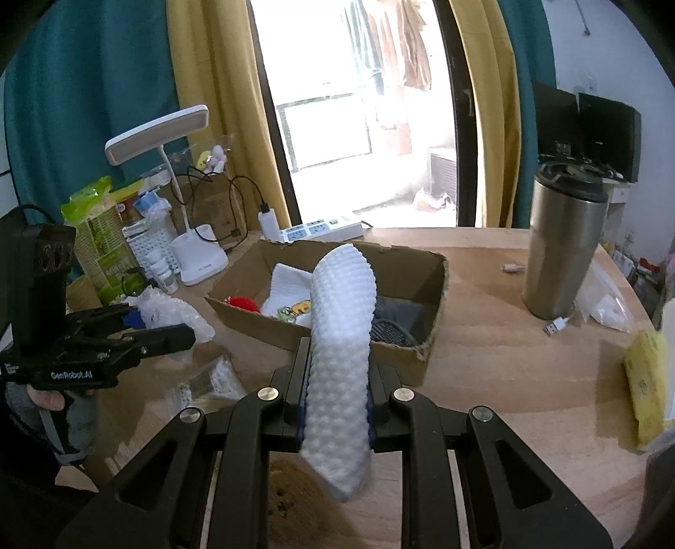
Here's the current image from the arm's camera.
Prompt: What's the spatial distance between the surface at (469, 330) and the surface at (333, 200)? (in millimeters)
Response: approximately 2211 mm

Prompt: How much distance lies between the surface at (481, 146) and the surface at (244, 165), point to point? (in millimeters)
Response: approximately 735 mm

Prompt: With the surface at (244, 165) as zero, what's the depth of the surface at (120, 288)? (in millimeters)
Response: approximately -150 mm

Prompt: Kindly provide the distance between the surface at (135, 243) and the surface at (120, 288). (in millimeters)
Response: approximately 110 mm

